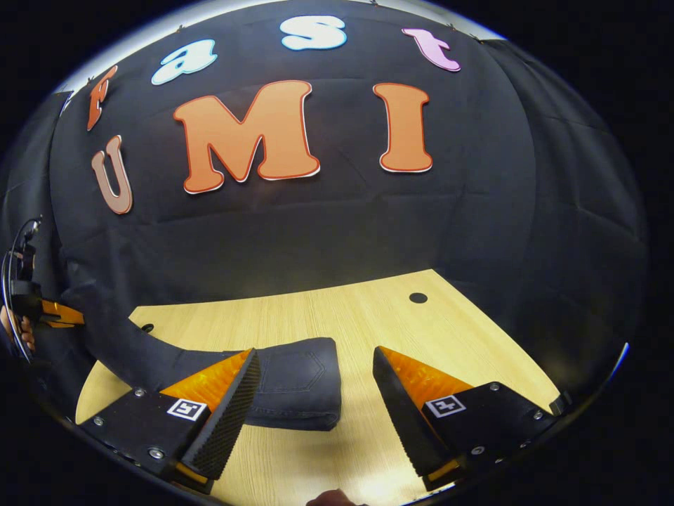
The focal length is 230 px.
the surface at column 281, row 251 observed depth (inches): 24
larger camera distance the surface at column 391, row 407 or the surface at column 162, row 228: surface at column 162, row 228
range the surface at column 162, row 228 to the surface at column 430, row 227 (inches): 32
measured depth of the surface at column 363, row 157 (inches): 20
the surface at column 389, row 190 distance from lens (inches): 22
